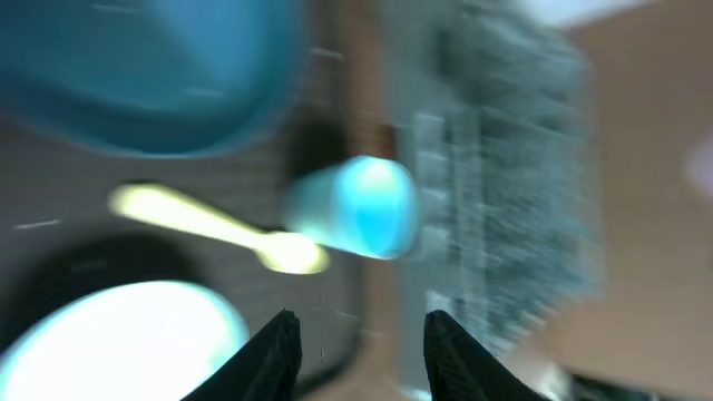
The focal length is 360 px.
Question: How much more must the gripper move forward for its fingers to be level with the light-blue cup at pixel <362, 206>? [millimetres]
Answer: Roughly 212 mm ahead of the tips.

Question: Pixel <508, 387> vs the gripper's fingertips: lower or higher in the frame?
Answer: In the frame, pixel <508, 387> appears lower than the gripper's fingertips.

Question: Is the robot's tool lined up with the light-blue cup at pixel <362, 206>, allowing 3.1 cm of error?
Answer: No

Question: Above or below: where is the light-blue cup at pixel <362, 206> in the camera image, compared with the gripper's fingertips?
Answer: The light-blue cup at pixel <362, 206> appears above the gripper's fingertips in the camera image.

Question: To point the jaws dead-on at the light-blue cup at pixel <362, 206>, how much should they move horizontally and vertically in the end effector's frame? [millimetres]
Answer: Move 3 mm right and 72 mm down.

